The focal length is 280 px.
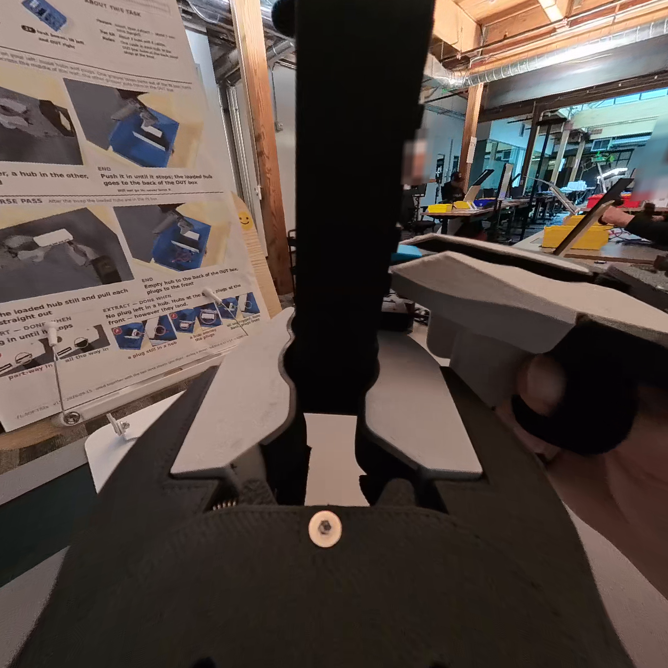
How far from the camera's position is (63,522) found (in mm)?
315

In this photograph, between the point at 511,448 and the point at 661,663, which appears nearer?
the point at 511,448

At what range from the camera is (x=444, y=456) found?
0.066 metres

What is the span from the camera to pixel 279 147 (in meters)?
4.667

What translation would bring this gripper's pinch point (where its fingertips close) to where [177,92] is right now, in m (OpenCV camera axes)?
(-0.186, -0.278, 0.190)

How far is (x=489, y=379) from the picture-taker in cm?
10.4

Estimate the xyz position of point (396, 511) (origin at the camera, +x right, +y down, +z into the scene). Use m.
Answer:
(0.012, 0.033, 0.052)

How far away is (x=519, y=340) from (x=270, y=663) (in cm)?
9.1

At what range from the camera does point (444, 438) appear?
0.070 m

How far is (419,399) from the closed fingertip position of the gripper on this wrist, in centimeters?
7.3

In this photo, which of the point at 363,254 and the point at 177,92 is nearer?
the point at 363,254

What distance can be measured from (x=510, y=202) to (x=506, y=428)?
19.035ft

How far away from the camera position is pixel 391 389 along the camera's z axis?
84 millimetres

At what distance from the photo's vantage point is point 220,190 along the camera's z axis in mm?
373

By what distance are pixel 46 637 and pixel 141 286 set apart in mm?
343

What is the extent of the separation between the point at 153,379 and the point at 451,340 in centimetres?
32.0

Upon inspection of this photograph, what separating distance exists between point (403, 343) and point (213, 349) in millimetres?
313

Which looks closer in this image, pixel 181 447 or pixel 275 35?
pixel 181 447

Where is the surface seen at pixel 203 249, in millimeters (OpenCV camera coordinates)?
(-169, -109, 362)

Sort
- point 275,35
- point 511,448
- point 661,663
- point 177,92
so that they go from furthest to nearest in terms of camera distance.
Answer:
point 275,35 > point 177,92 > point 661,663 > point 511,448

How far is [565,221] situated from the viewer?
1.767 m

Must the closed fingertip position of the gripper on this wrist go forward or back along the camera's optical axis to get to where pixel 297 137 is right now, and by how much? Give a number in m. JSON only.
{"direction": "back", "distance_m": 0.088}

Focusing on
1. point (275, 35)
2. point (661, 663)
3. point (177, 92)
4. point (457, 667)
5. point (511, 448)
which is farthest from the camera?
point (275, 35)

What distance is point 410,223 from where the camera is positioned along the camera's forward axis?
4.733 meters

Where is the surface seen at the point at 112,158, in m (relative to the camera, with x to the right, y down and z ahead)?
(-0.237, -0.188, 0.300)

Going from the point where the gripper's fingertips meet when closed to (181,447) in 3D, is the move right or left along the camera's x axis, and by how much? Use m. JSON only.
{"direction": "left", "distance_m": 0.036}

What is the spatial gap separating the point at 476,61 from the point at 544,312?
700.3 cm
